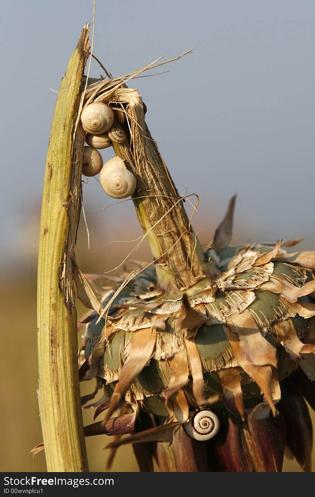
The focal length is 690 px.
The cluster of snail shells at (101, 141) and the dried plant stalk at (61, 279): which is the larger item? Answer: dried plant stalk
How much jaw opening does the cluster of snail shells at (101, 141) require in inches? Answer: 0.6
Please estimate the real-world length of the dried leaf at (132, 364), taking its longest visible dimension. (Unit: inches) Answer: 1.5
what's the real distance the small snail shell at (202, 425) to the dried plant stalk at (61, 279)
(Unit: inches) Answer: 3.0
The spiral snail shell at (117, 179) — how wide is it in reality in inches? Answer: 0.5
